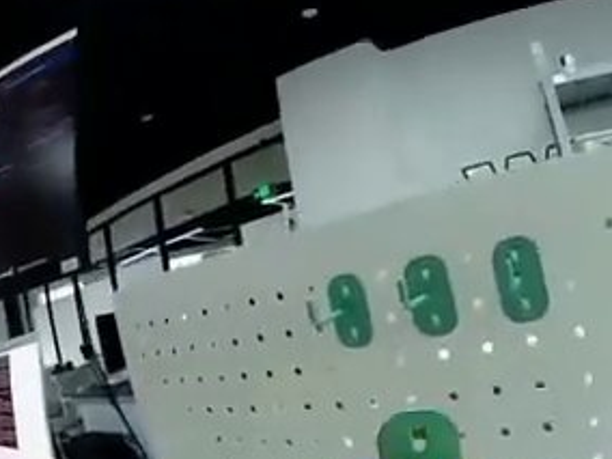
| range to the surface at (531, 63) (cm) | 243 |
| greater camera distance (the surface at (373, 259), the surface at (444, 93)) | surface at (444, 93) |
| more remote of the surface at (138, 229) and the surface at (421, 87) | surface at (138, 229) |
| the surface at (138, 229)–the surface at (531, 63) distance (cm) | 419 |
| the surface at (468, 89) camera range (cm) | 264 |
